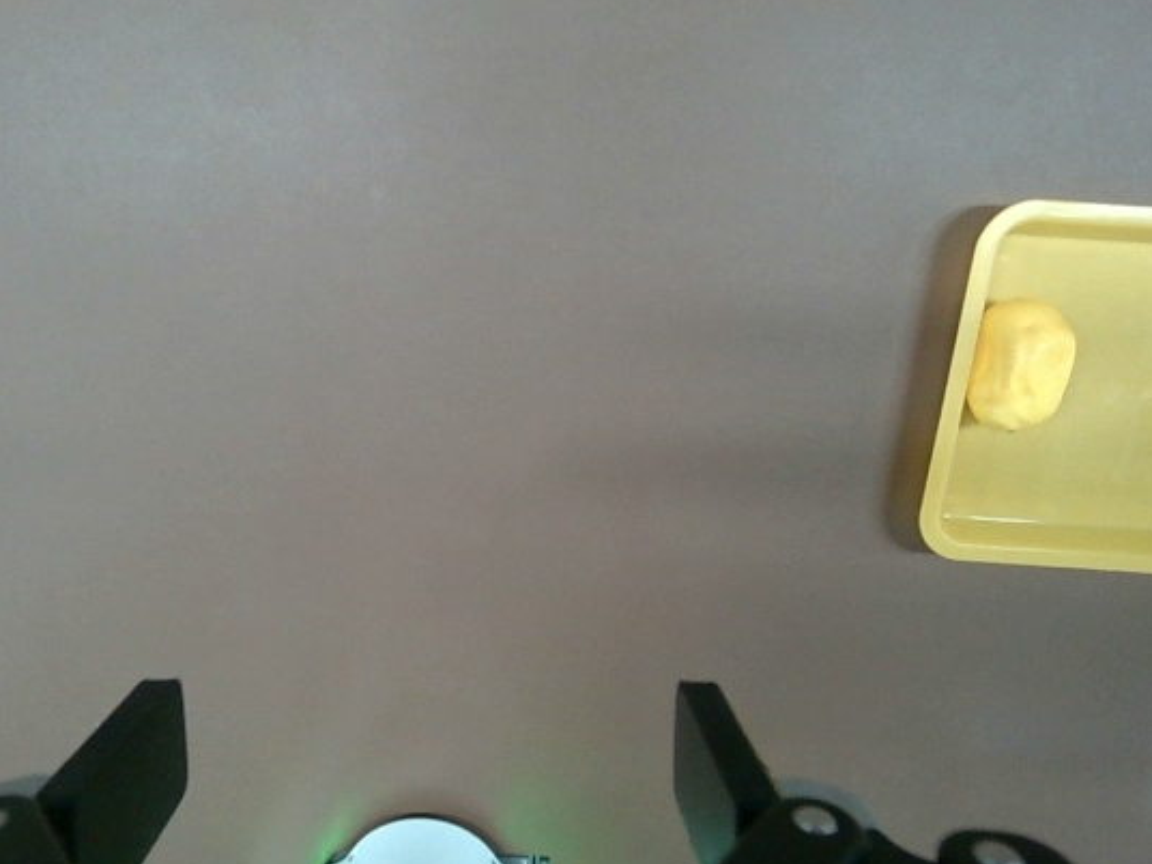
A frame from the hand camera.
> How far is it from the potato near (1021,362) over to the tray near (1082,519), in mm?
166
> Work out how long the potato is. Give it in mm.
92
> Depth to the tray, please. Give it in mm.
638
